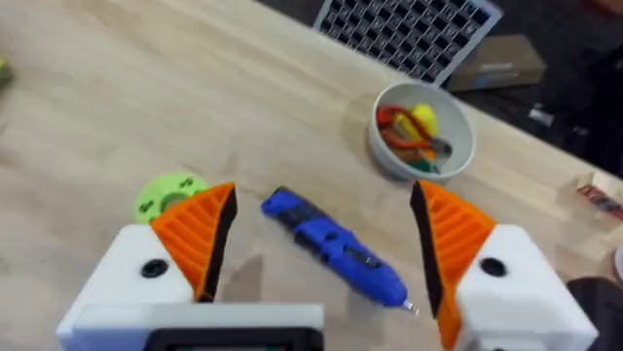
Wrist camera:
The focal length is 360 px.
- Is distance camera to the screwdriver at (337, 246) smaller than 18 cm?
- No.
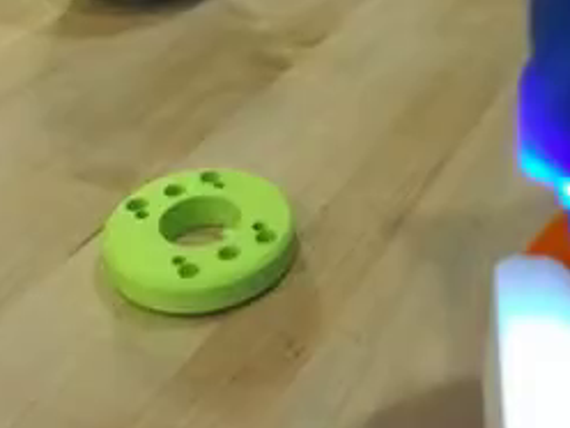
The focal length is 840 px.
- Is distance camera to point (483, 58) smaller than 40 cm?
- No.
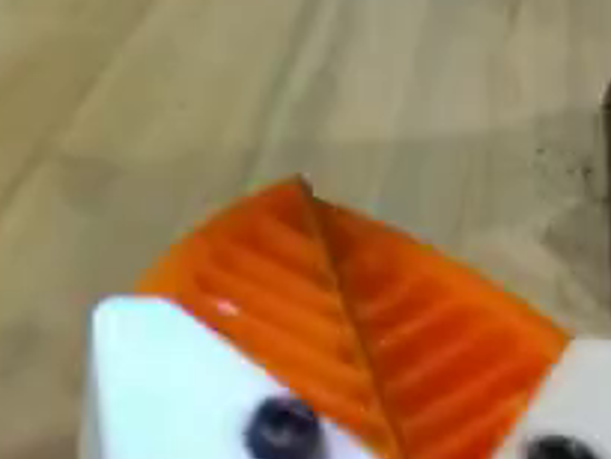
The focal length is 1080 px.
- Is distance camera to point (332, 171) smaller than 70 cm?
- Yes.
